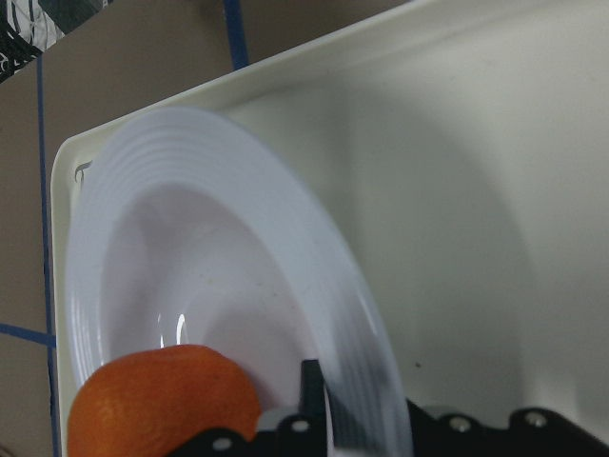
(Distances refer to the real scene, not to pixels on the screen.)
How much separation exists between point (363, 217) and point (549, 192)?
0.070m

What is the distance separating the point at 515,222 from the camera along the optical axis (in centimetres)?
15.1

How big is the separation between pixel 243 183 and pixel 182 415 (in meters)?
0.090

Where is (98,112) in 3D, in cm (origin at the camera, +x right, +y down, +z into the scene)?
(-15.3, -8.5, 32.6)

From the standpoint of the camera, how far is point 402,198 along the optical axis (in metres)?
0.176

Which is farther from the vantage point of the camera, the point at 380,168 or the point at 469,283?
the point at 380,168

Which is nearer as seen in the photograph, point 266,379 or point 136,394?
point 136,394

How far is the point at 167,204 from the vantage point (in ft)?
0.589

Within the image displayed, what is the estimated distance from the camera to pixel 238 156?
14.3 cm

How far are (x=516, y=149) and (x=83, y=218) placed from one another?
0.190m

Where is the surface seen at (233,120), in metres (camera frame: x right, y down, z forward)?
(-0.039, -0.058, 0.236)

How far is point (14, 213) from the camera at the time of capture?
429 mm

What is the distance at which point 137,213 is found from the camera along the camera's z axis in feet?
0.625

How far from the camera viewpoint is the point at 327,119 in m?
0.197

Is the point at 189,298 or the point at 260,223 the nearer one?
the point at 260,223

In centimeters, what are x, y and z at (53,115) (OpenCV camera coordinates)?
(-21.6, -9.6, 37.7)

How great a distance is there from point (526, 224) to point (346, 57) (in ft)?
0.327

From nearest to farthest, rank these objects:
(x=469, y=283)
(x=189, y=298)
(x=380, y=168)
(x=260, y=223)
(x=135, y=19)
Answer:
(x=260, y=223)
(x=469, y=283)
(x=380, y=168)
(x=189, y=298)
(x=135, y=19)

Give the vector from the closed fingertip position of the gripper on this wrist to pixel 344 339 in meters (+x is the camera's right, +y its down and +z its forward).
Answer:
(-0.001, -0.027, -0.036)

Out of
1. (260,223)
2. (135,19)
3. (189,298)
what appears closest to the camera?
(260,223)

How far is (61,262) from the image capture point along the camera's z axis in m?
0.338

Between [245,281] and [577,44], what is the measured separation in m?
0.145

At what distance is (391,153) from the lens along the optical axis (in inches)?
7.04

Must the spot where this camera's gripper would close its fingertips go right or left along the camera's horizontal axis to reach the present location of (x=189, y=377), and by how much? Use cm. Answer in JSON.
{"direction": "left", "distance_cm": 5.8}

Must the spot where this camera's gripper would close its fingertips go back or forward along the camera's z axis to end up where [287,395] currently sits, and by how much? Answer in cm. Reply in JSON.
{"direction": "back", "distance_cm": 2.9}

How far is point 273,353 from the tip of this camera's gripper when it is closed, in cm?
3.4

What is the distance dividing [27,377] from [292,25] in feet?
1.277
